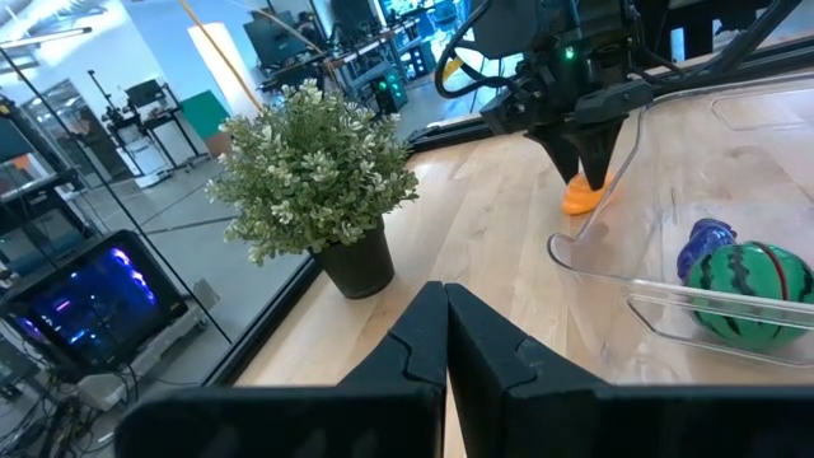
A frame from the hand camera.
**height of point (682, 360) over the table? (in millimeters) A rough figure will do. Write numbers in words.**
Zero millimetres.

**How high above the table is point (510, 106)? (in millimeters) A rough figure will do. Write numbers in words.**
One hundred thirty-seven millimetres.

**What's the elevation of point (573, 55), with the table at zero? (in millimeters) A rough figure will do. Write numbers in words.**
One hundred sixty-three millimetres.

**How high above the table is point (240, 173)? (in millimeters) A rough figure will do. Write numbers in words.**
One hundred seventy-five millimetres.

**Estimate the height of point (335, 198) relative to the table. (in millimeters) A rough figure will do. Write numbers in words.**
One hundred thirty-three millimetres.

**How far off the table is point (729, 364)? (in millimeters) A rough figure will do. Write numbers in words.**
Zero millimetres.

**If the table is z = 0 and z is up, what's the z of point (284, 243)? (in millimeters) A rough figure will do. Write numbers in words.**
One hundred seventeen millimetres.

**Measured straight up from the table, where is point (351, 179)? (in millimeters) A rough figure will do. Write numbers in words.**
One hundred forty-two millimetres.

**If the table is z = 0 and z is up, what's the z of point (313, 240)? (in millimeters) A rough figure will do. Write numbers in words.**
One hundred nine millimetres.

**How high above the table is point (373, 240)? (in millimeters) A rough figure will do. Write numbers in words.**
Sixty-three millimetres.

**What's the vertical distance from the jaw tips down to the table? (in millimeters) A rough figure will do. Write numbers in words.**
One hundred seventy-nine millimetres.

